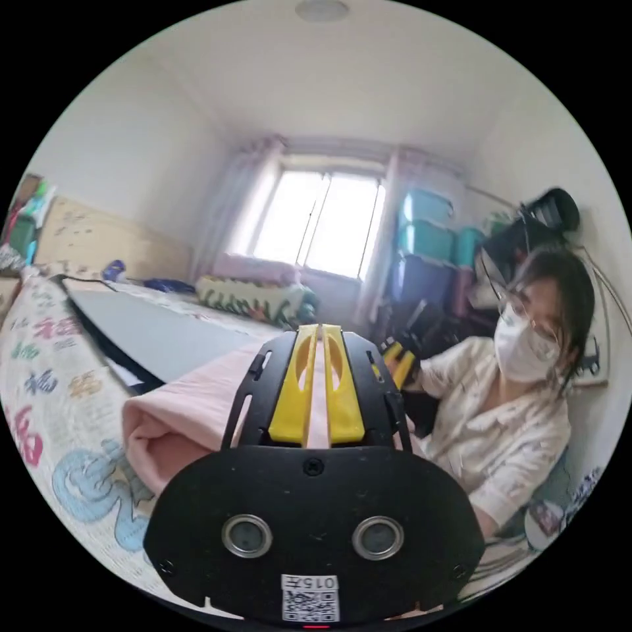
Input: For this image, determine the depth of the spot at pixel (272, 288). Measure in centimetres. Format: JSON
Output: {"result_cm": 161.4}
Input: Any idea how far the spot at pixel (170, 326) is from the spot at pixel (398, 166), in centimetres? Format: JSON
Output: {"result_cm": 299.9}
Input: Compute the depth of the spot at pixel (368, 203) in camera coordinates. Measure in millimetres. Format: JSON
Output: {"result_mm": 2280}
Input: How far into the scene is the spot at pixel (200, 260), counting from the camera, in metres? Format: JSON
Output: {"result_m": 2.351}
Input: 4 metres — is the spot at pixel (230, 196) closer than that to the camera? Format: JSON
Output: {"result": true}
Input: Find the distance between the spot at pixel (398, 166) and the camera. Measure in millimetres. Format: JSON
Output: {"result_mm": 1844}
